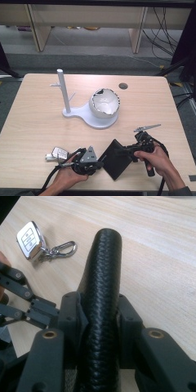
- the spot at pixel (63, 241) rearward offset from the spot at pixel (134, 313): 6.6 inches
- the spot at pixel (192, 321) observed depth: 5.3 inches
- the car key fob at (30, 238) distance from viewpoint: 9.9 inches
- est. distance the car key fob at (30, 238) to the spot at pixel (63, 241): 2.0 inches
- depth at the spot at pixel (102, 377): 2.8 inches
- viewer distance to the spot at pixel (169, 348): 2.6 inches
